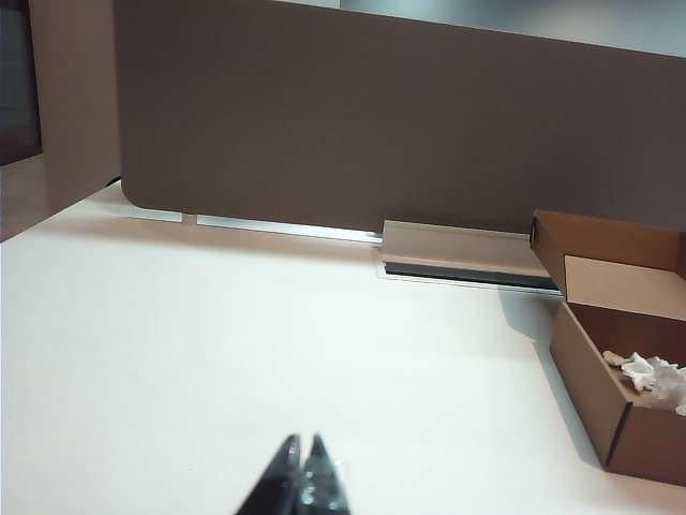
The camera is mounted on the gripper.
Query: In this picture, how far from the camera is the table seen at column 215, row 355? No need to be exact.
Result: Its depth is about 18 in.
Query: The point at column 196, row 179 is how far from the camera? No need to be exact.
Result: Approximately 30 in.
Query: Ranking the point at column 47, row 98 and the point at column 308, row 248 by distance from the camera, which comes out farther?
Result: I'd go with the point at column 47, row 98.
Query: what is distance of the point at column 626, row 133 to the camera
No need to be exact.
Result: 29 in or so.
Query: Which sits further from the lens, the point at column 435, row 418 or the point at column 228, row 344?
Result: The farther one is the point at column 228, row 344.
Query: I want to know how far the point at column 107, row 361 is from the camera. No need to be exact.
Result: The camera is 17 in from the point at column 107, row 361.
